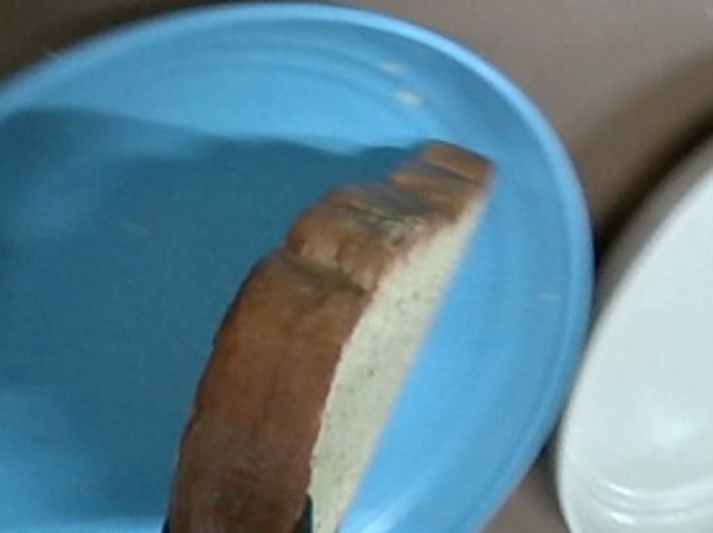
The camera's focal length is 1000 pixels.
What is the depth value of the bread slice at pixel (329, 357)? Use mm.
The camera sees the bread slice at pixel (329, 357) at a depth of 139 mm.

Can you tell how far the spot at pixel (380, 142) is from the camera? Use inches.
The spot at pixel (380, 142) appears at a camera distance of 9.6 in.

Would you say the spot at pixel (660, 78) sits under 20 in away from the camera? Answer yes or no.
yes

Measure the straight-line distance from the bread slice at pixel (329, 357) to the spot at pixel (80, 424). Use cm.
The bread slice at pixel (329, 357) and the spot at pixel (80, 424) are 12.9 cm apart.

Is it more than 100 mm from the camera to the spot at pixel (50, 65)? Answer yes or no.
yes

